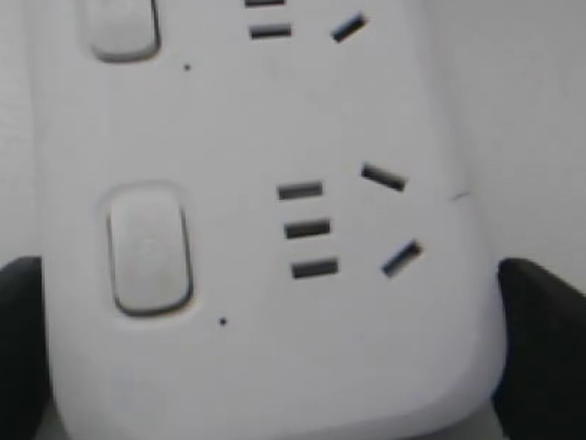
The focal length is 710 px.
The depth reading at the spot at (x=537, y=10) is 161 millimeters.
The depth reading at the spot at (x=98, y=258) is 102 millimeters.
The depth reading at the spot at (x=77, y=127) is 106 millimeters.
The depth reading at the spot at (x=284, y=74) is 113 millimeters.
